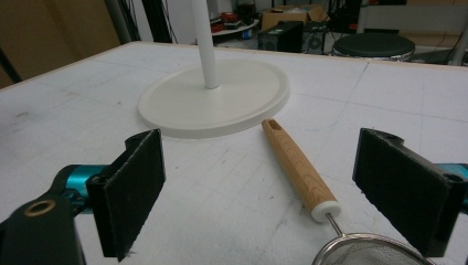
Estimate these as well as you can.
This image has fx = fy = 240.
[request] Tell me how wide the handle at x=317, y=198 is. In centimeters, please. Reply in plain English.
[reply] roughly 1.9 cm
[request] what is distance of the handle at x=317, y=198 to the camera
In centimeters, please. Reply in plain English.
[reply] I'd estimate 15.6 cm.
